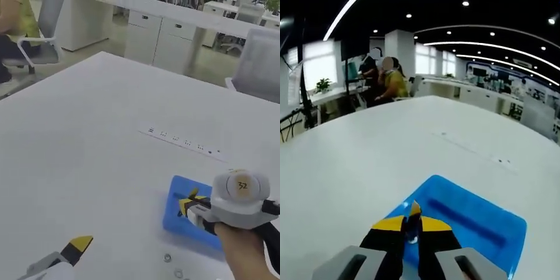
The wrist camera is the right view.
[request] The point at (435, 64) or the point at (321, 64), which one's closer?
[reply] The point at (321, 64).
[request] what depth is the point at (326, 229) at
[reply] Approximately 0.13m.
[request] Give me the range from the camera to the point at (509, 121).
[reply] Approximately 0.65m.
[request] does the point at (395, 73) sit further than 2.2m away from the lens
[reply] No.
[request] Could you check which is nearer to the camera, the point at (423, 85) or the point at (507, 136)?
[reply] The point at (507, 136).
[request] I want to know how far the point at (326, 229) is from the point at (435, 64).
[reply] Approximately 6.07m.
